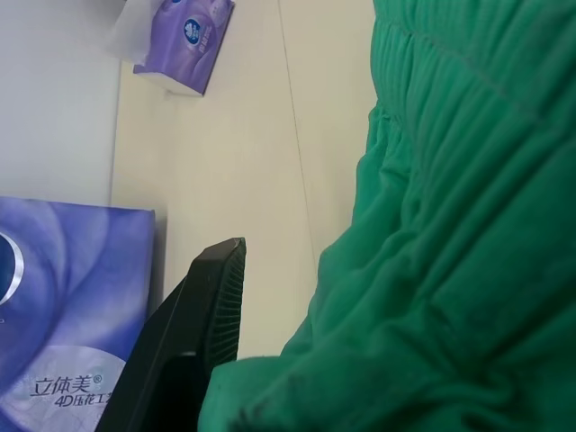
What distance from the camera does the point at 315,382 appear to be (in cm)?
6.5

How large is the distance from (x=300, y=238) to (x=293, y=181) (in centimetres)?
5.1

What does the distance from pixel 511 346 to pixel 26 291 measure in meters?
0.396

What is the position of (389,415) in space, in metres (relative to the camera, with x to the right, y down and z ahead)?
(0.019, 0.038, 0.067)

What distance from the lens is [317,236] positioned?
0.279m

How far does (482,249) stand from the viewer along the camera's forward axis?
0.267 ft

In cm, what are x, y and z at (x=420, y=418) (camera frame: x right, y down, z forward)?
(2.6, 3.9, 6.9)

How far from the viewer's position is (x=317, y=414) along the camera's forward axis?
0.061m

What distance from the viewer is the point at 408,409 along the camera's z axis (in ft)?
0.224

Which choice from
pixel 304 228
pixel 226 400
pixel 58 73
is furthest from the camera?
pixel 58 73

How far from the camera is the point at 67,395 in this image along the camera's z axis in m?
0.325

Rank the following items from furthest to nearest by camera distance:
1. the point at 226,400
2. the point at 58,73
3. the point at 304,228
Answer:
the point at 58,73, the point at 304,228, the point at 226,400

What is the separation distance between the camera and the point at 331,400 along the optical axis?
64mm

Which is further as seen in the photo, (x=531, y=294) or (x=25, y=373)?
(x=25, y=373)

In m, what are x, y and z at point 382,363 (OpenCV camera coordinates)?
(0.019, 0.029, 0.071)

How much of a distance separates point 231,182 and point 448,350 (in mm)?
307

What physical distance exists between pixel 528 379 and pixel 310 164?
0.240 m

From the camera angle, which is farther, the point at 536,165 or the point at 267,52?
the point at 267,52

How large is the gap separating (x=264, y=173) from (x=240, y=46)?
169mm

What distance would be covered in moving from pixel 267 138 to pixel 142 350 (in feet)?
0.953

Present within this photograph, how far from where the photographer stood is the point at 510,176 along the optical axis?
0.083 meters

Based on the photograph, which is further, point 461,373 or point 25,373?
point 25,373

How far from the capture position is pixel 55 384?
0.323m
